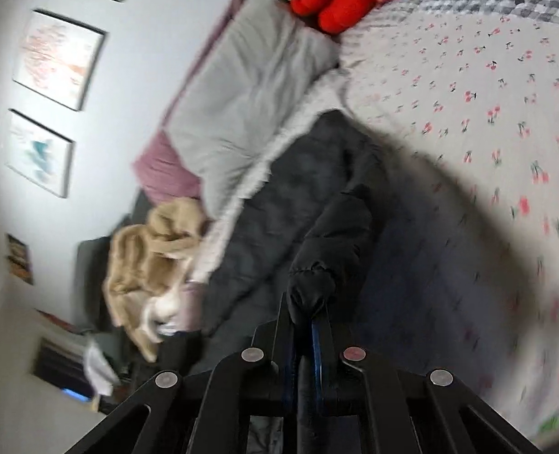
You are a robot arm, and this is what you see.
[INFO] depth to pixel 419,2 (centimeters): 42
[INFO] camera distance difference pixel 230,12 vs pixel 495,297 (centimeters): 82
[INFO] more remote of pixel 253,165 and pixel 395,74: pixel 253,165
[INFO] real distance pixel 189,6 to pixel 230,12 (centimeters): 23
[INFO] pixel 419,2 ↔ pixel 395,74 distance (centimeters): 29
